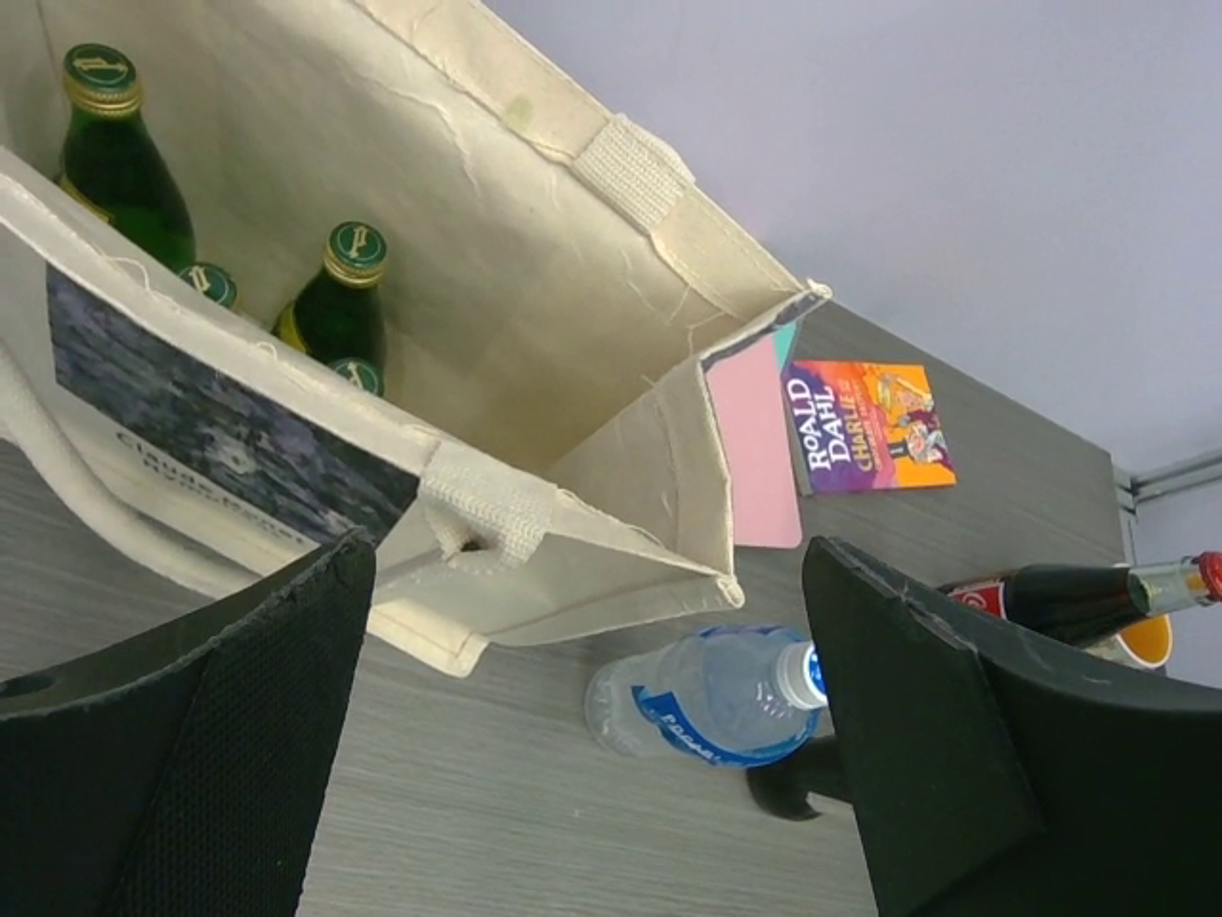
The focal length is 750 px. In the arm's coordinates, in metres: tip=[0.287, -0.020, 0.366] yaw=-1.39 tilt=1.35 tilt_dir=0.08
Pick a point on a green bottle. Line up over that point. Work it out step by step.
Green bottle: at (111, 167)
Where the gripper would land: (332, 731)
Offset right in the image ~ -0.157 m
Offset up in the image ~ 0.229 m
Image right, in the arm's axes = (cos(yaw), sin(yaw)) = (cos(-1.39), sin(-1.39)) = (0.180, -0.984)
Image up, in the arm's axes = (-sin(yaw), cos(yaw)) = (0.984, 0.180)
Move = offset right * image right + offset up * image up = -0.157 * (0.180, -0.984) + 0.229 * (0.984, 0.180) = (0.197, 0.196) m
Target = tip + move = (0.287, -0.020) + (0.197, 0.196) = (0.484, 0.176) m
Length of the move = sqrt(0.197**2 + 0.196**2) = 0.278 m
Lined up already (within 0.02 m)? 0.278 >= 0.02, so no
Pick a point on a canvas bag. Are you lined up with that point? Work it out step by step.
Canvas bag: at (520, 316)
Where the gripper would land: (332, 731)
Offset right in the image ~ 0.035 m
Offset up in the image ~ 0.178 m
Image right, in the arm's axes = (cos(yaw), sin(yaw)) = (cos(-1.39), sin(-1.39)) = (0.180, -0.984)
Image up, in the arm's axes = (-sin(yaw), cos(yaw)) = (0.984, 0.180)
Move = offset right * image right + offset up * image up = 0.035 * (0.180, -0.984) + 0.178 * (0.984, 0.180) = (0.181, -0.002) m
Target = tip + move = (0.287, -0.020) + (0.181, -0.002) = (0.468, -0.022) m
Length of the move = sqrt(0.181**2 + (-0.002)**2) = 0.181 m
Lined up (within 0.02 m)? 0.181 >= 0.02, so no
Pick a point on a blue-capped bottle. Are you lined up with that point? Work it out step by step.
Blue-capped bottle: at (728, 696)
Where the gripper would land: (332, 731)
Offset right in the image ~ 0.164 m
Offset up in the image ~ 0.010 m
Image right, in the arm's axes = (cos(yaw), sin(yaw)) = (cos(-1.39), sin(-1.39)) = (0.180, -0.984)
Image up, in the arm's axes = (-sin(yaw), cos(yaw)) = (0.984, 0.180)
Move = offset right * image right + offset up * image up = 0.164 * (0.180, -0.984) + 0.010 * (0.984, 0.180) = (0.039, -0.160) m
Target = tip + move = (0.287, -0.020) + (0.039, -0.160) = (0.326, -0.180) m
Length of the move = sqrt(0.039**2 + (-0.160)**2) = 0.165 m
Lined up (within 0.02 m)? 0.165 >= 0.02, so no
